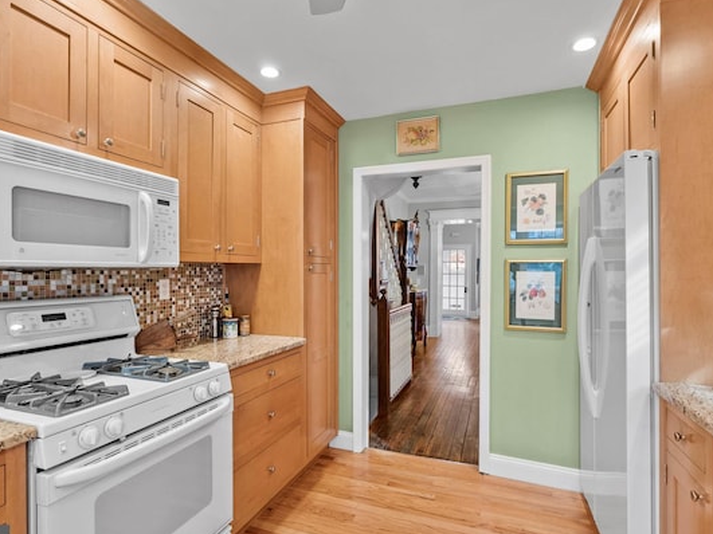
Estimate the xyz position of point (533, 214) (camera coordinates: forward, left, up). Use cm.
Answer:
(268, -115, 34)

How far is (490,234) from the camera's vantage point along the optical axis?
279 cm

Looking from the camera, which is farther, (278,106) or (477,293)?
(477,293)

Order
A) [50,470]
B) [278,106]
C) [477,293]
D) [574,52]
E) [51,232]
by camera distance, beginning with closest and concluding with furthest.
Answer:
1. [50,470]
2. [51,232]
3. [574,52]
4. [278,106]
5. [477,293]

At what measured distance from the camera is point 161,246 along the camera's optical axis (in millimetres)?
1829

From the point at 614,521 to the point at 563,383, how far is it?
3.06 feet

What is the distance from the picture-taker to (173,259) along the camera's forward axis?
1887mm

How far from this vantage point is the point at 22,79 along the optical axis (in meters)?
1.38

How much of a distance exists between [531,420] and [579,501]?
492mm

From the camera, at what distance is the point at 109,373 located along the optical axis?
1.65 metres

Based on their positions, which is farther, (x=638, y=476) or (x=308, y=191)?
(x=308, y=191)

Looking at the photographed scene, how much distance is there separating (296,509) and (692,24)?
293 cm

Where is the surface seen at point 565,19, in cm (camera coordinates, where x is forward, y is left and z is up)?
(192, -97, 114)

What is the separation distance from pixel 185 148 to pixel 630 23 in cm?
217

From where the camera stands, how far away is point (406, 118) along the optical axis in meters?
3.01

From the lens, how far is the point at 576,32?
2.02 m

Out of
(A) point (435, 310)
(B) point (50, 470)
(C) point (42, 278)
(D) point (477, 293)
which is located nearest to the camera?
(B) point (50, 470)

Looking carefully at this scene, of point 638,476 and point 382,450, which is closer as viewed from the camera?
point 638,476

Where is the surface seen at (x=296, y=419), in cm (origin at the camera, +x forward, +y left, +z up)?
(253, 38, -95)

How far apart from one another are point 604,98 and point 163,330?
9.27 ft

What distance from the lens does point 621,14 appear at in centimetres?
186

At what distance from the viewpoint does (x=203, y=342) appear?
2404 millimetres

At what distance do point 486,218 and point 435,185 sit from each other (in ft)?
11.8
